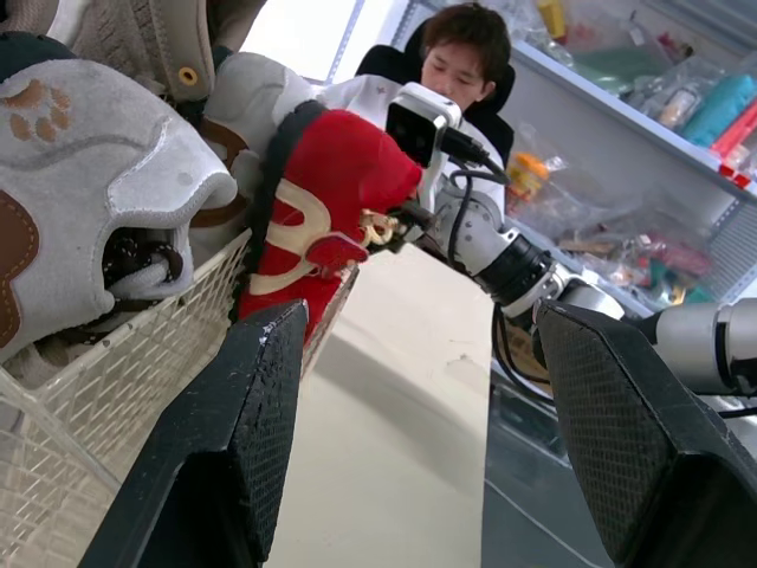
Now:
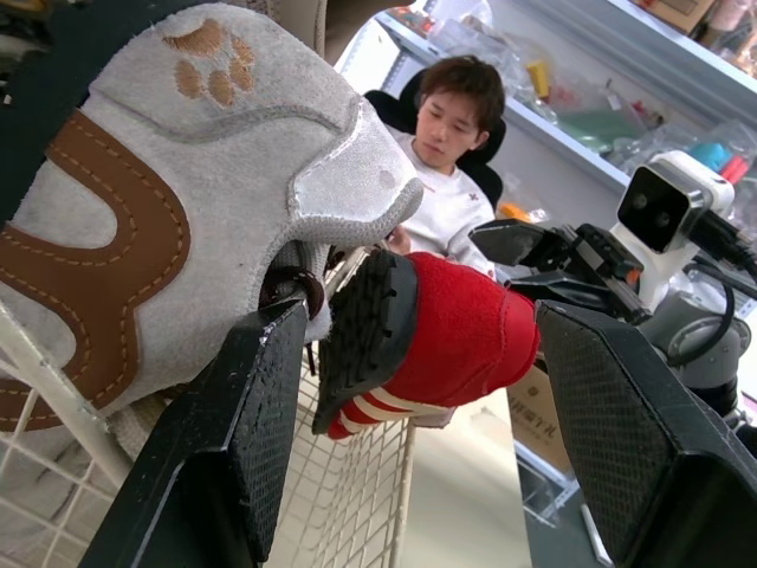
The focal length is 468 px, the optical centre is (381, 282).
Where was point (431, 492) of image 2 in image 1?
[392, 431]
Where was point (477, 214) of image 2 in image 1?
hidden
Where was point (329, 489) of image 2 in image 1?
hidden
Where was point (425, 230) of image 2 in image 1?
hidden
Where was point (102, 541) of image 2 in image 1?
on the gripper
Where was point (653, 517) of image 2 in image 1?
on the gripper
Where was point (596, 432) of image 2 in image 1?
on the gripper
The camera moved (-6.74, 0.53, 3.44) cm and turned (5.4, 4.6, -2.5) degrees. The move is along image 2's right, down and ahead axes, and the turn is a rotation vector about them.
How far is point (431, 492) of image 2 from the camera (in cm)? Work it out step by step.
In image 1: (392, 431)
Lens distortion: small
With the camera's turn undone = (392, 431) rotated by (-5.4, -4.6, 2.5) degrees = (346, 481)
Shift in x = 346 - 431 = -85 px
Pixels from centre = 346 - 381 = -35 px
Depth = (focal length · move right - pixels from centre · move ahead) / shift = (468 · (-6.74) - (-35) · 3.44) / (-85) = (-3154.32 - (-120.4)) / (-85) = -3033.92 / (-85) = 35.7 cm
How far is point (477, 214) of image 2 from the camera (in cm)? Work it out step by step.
In image 1: hidden, so can't triangulate
Depth by eye ≈ 121.7 cm
